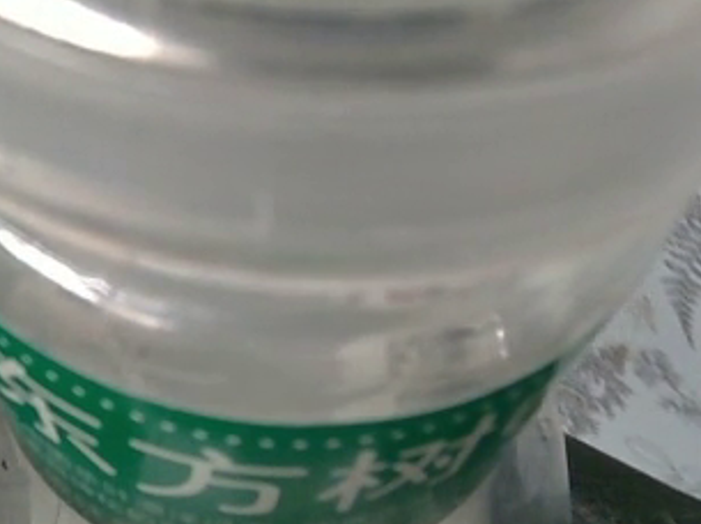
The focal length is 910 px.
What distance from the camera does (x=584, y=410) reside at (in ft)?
1.364

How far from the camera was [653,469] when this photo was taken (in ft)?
1.319

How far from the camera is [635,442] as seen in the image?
40.8 centimetres

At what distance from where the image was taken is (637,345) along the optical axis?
0.430m

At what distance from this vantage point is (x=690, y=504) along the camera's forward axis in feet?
0.284

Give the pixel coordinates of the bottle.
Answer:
(237, 276)
